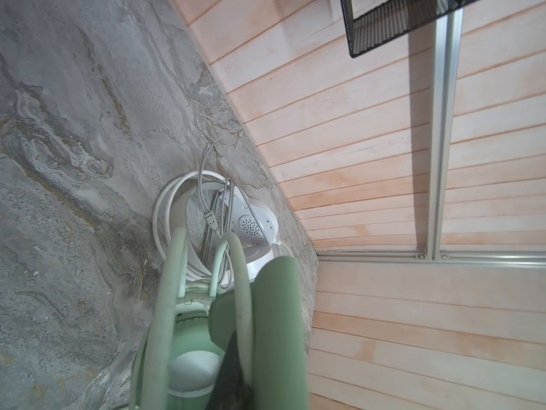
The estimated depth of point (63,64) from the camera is 9.1 inches.
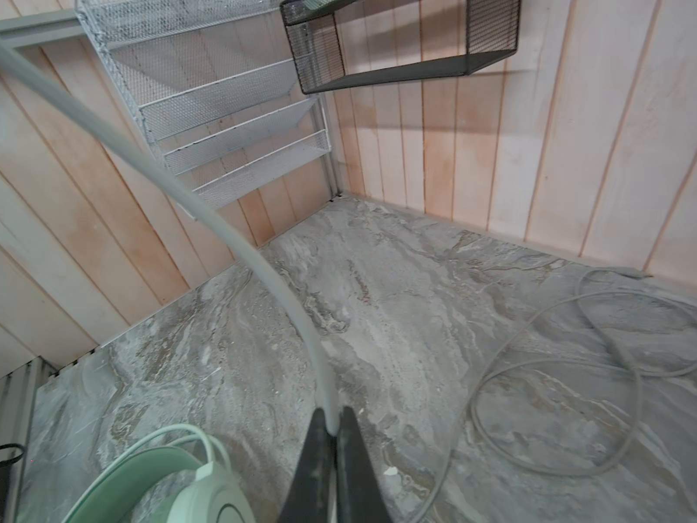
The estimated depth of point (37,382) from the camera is 18.7 inches.
